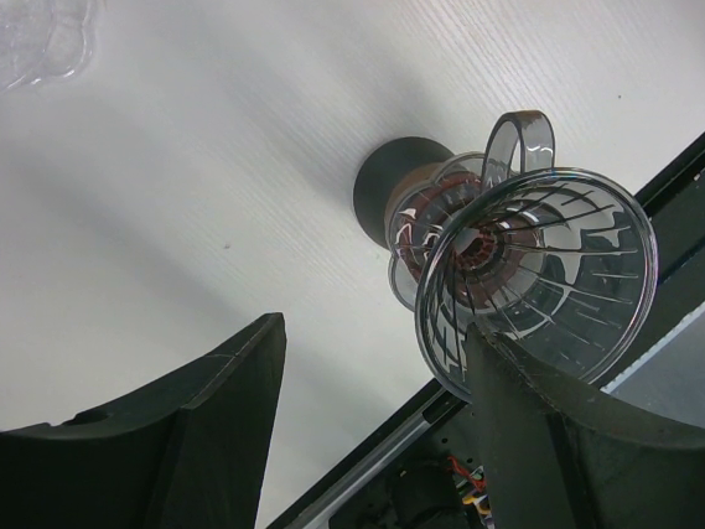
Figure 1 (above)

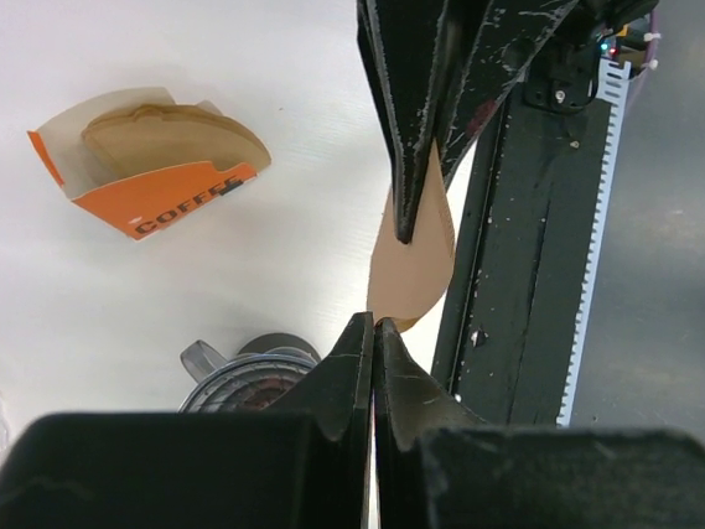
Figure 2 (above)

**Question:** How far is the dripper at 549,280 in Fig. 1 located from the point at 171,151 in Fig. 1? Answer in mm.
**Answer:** 267

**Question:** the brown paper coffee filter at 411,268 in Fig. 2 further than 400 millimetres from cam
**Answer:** No

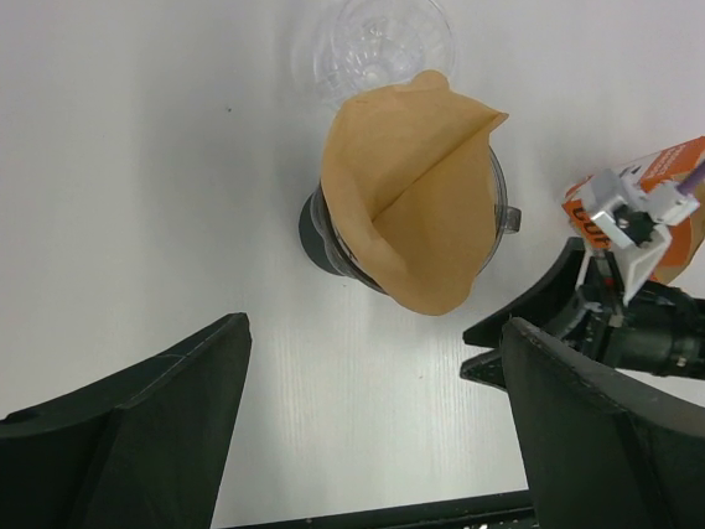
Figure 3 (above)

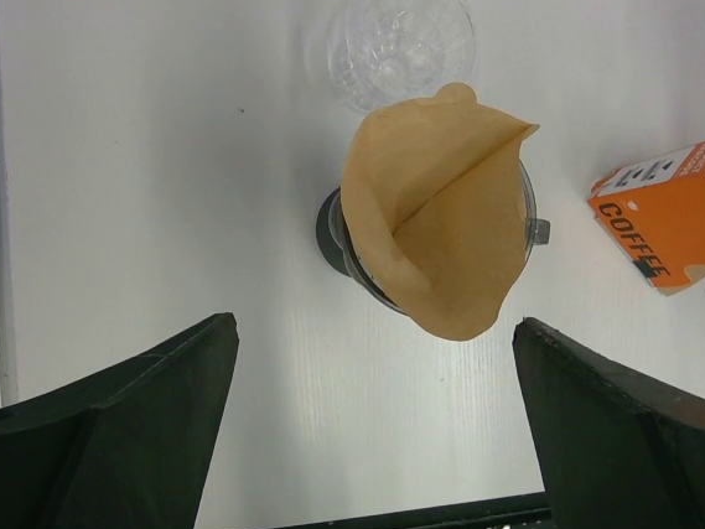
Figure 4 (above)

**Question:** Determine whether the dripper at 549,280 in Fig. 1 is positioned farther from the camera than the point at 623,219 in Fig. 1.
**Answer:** Yes

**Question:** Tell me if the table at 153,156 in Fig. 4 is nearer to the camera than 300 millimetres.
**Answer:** No

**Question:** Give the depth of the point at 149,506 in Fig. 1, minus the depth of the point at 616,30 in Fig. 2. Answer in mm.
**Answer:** -357

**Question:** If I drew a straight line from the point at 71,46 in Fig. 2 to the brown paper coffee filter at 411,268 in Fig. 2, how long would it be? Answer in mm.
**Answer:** 448

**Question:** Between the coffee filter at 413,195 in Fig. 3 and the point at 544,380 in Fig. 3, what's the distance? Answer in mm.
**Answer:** 195

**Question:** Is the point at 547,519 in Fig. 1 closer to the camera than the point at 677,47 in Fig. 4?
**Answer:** Yes

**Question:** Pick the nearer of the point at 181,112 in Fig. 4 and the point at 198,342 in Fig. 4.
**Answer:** point at 198,342 in Fig. 4

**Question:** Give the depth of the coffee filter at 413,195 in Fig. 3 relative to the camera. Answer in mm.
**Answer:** 291

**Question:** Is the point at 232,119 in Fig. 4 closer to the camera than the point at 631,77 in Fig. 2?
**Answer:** Yes

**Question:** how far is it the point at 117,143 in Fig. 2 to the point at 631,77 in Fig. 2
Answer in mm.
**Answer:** 521

